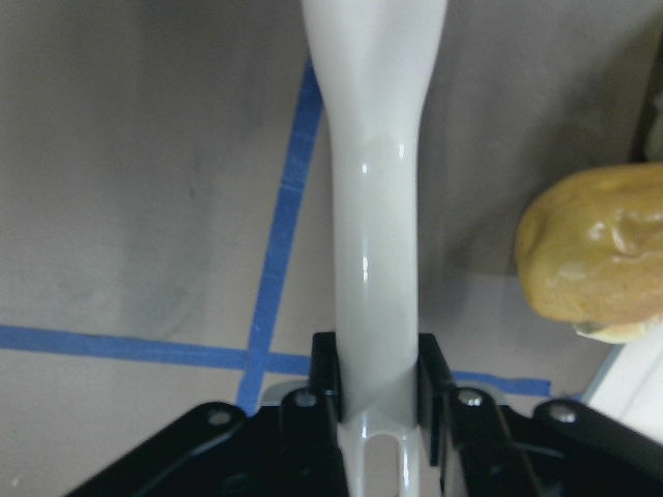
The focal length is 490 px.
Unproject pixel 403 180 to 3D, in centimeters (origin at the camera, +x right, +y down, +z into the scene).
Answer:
(1.8, -1.9, 13.6)

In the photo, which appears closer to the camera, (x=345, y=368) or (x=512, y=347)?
(x=345, y=368)

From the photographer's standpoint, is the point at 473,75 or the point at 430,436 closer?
the point at 430,436

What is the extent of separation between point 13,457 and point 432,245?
19.6 centimetres

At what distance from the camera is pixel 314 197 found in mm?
195

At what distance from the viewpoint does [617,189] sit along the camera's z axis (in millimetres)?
192

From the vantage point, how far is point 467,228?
0.213 metres

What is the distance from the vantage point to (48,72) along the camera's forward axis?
0.163 metres

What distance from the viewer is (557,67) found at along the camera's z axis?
0.201 metres

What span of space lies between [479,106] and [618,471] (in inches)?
5.75

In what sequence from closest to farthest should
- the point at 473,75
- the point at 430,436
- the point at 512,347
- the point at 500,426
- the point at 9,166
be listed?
the point at 500,426
the point at 430,436
the point at 9,166
the point at 473,75
the point at 512,347

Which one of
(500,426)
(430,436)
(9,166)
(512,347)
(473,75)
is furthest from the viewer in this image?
(512,347)

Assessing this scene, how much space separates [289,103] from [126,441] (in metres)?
0.158

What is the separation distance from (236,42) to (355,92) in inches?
2.61

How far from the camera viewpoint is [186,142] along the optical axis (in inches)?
7.03

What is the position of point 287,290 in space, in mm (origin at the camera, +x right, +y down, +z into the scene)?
(-22, 18, 204)

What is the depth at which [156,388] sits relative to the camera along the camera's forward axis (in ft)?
0.668

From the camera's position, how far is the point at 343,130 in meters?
0.135

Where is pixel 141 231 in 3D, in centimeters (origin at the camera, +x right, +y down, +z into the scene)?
(-7.5, -0.6, 18.4)

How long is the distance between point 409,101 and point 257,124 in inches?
2.75

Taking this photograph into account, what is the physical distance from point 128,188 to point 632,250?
0.190 m

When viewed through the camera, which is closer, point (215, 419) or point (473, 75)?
point (215, 419)

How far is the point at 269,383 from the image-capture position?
0.214 metres
